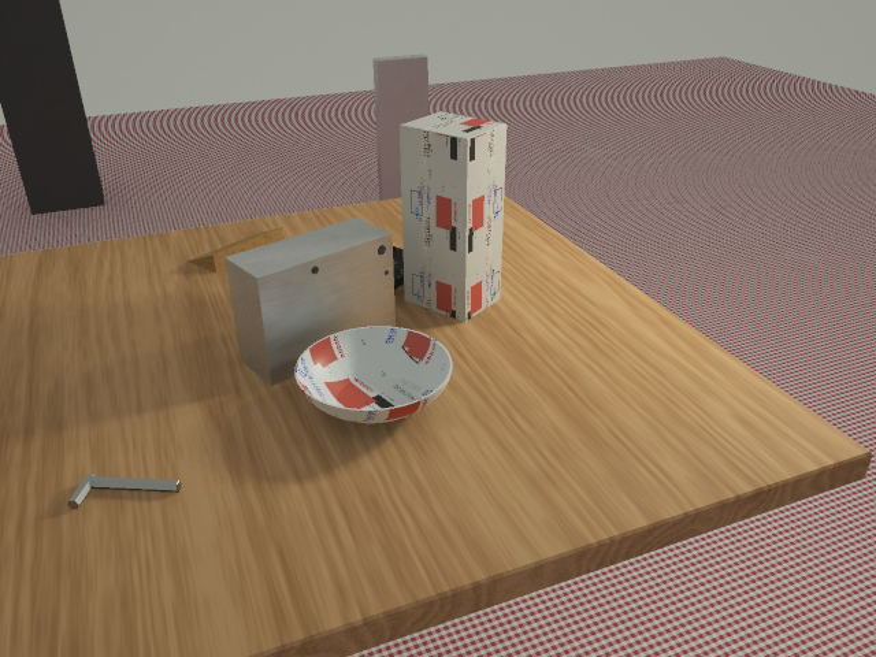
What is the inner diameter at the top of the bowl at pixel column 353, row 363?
13.5 centimeters.
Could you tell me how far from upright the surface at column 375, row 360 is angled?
52 degrees.
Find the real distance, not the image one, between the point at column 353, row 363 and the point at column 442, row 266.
15.3 centimeters.
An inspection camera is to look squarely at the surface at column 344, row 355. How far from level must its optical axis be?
44 degrees.
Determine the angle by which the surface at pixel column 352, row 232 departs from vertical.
90 degrees.
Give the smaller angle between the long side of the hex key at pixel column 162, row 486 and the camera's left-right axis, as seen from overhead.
4 degrees.
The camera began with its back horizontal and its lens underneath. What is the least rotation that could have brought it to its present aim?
60 degrees.
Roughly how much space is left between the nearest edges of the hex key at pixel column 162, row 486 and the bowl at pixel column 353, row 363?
11.9 centimeters.
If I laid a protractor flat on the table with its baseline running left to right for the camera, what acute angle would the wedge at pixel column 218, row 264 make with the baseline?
52 degrees.
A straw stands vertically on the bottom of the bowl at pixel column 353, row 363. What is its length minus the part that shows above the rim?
3.5 centimeters.
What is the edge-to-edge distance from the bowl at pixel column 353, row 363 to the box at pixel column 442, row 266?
9.8 centimeters.
